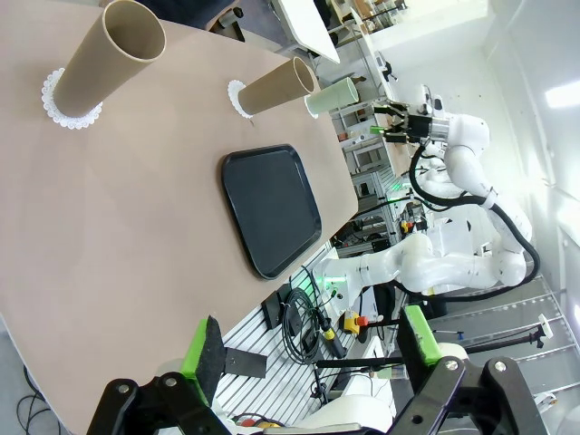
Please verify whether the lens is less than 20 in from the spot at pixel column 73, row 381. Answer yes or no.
yes
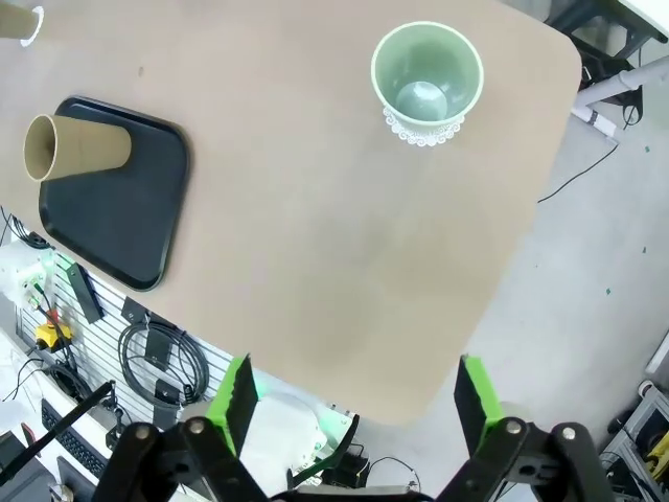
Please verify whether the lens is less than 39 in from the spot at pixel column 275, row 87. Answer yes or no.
yes
